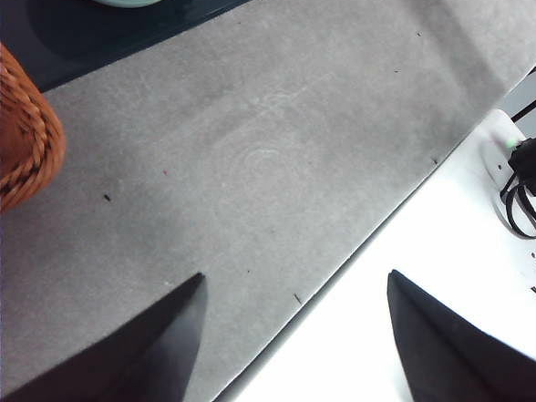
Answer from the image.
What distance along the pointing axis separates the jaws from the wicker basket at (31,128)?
Something like 4.4 inches.

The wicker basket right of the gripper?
No.

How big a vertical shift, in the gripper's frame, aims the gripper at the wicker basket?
Move 0.8 inches up.

